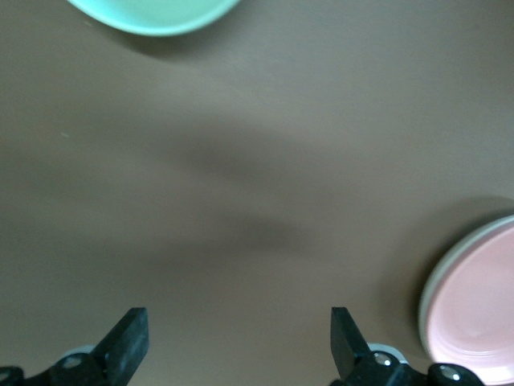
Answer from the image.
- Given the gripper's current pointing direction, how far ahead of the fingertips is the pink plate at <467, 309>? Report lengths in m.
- 0.145m
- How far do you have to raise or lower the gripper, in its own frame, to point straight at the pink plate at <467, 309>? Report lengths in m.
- down by 0.065m
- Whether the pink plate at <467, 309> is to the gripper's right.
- yes
